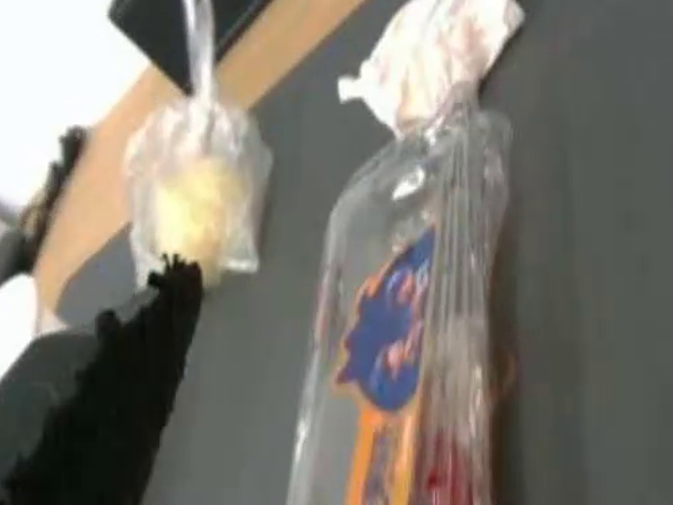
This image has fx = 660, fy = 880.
### Depth check: is the spot at (212, 72) in front of the spot at (143, 365) from the camera's point of view? Yes or no?
No.

### Can you see whether the spot at (216, 19) or the spot at (297, 224) is farther from the camera?
The spot at (216, 19).

### is the spot at (430, 139) nearer to camera compared to the spot at (469, 450)
Yes or no?
No.

### Calculate the distance from the spot at (216, 19) to the spot at (430, 139). [centimetres]
40.4 cm.

### At what distance from the camera does the spot at (204, 89) appear? [centimetres]
47.3 cm.

